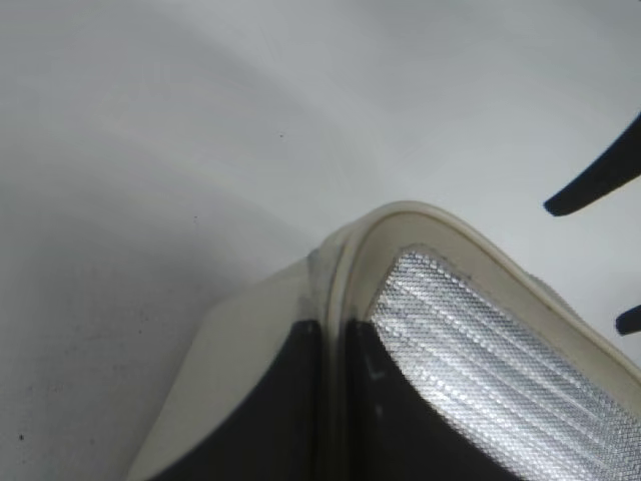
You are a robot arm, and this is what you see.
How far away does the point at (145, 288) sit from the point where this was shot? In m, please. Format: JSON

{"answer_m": 0.249}

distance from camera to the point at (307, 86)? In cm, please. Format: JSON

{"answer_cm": 33.1}

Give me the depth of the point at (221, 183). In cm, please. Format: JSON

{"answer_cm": 28.4}

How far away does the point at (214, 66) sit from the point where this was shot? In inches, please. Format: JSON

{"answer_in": 12.2}

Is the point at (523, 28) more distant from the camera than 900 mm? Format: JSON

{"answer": false}

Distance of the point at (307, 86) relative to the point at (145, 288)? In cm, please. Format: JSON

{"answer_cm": 16.9}

